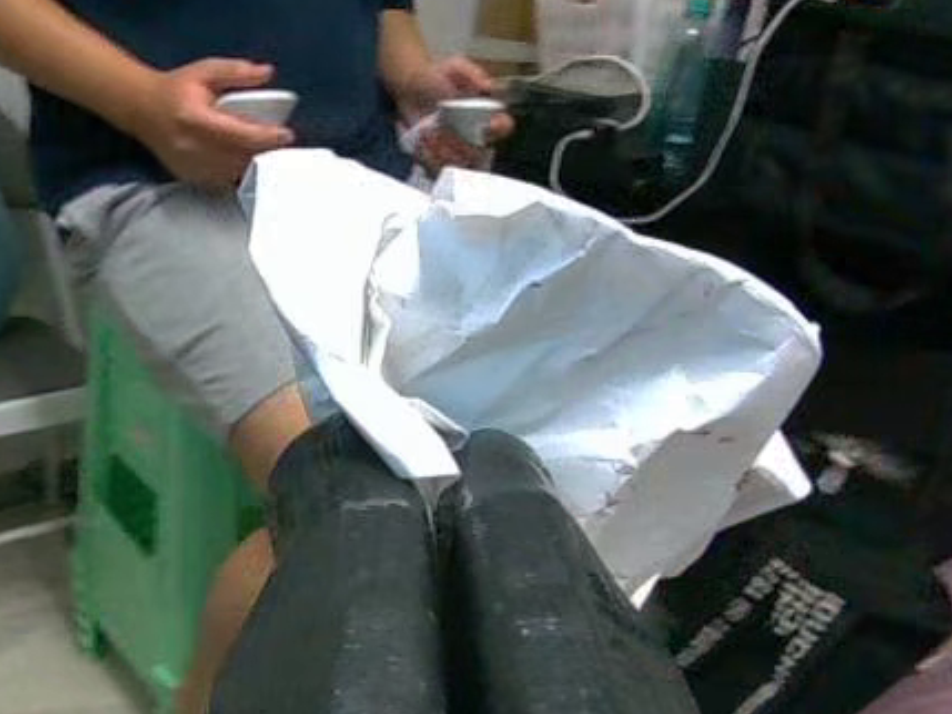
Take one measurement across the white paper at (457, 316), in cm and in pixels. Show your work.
True size: about 8.7 cm
Endpoints: (252, 215), (807, 489)
Size in the image = sqrt((807 - 252)^2 + (489 - 215)^2) = 619 px
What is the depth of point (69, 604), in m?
1.286
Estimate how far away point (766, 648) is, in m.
0.978
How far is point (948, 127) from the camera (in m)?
0.814
